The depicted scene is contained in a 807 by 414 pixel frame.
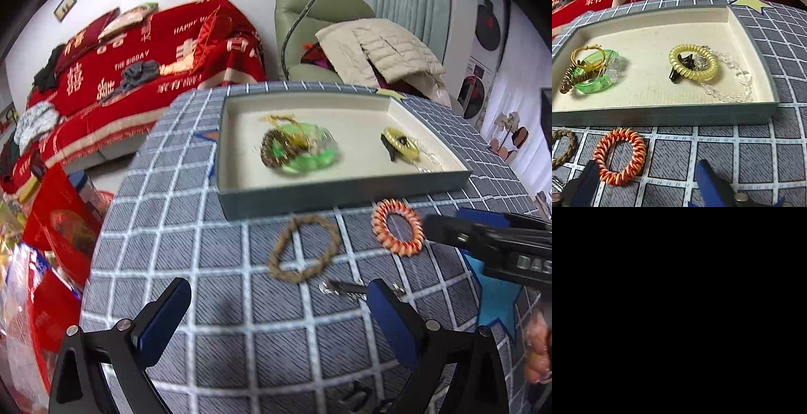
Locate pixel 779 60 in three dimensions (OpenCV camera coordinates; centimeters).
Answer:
(14.7, -6.4, 21.6)

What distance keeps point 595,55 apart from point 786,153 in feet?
0.885

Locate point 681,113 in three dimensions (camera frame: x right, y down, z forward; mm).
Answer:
(2, 8, 146)

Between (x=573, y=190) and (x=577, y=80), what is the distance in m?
0.164

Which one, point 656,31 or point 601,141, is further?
point 656,31

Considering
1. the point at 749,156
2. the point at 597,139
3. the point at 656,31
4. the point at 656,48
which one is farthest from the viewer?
the point at 656,31

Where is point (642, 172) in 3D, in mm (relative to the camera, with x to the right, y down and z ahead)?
(-31, 60, 141)

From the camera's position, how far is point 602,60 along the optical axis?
223mm

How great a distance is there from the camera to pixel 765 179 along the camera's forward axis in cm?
12.8

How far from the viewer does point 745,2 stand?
342mm

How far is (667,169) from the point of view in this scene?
141mm

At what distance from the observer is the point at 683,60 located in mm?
193

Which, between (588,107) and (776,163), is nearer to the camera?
(776,163)

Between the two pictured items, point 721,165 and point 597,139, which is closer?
point 721,165

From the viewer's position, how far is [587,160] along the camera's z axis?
0.150 m

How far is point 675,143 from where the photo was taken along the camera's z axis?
15.6cm

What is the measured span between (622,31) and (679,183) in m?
0.277

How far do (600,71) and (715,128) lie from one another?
0.160 metres

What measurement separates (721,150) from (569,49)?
29.5 cm

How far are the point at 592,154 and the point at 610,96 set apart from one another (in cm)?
7.2

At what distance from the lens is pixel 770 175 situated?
0.427 ft

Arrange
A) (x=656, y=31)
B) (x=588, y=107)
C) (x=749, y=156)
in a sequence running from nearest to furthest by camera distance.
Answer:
(x=749, y=156) → (x=588, y=107) → (x=656, y=31)

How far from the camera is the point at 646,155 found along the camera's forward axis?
15.0cm
